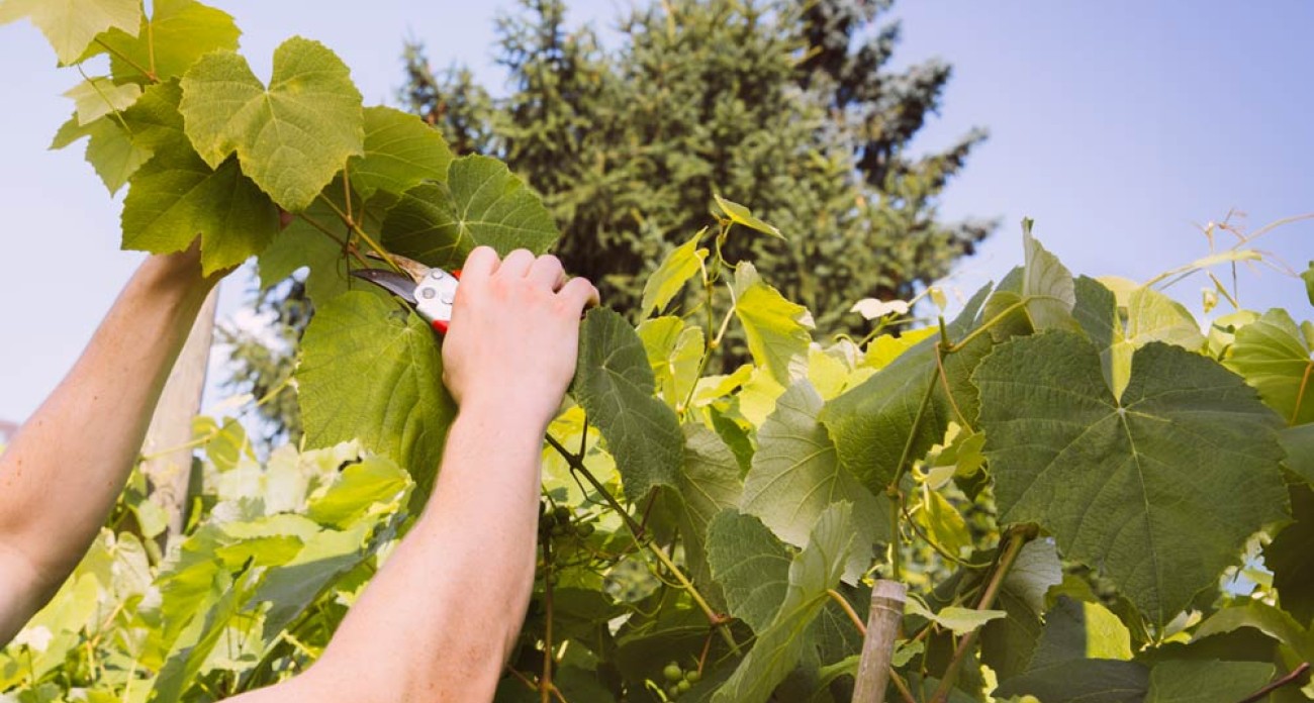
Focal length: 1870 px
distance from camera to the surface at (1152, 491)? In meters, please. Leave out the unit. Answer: 0.994
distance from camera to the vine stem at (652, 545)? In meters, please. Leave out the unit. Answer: 1.181
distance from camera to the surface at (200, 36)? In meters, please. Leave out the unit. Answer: 1.146
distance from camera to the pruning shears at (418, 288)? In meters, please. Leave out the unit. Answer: 1.130
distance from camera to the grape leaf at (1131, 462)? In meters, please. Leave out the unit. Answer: 1.002
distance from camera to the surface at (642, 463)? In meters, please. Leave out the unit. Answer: 1.126
